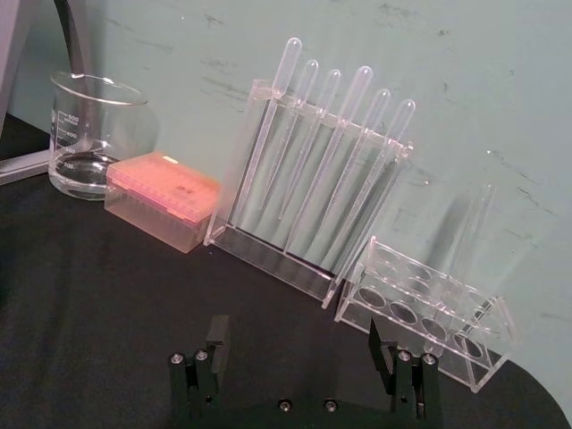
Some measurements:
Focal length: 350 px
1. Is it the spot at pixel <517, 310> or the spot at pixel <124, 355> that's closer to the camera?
the spot at pixel <124, 355>
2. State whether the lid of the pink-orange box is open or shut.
The lid of the box is shut.
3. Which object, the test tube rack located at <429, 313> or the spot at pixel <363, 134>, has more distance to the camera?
the test tube rack located at <429, 313>
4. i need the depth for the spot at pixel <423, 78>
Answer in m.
around 0.339 m
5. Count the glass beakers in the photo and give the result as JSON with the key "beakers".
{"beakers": 1}
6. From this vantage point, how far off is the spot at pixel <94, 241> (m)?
around 0.341 m
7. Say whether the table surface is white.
No, the table surface is black.
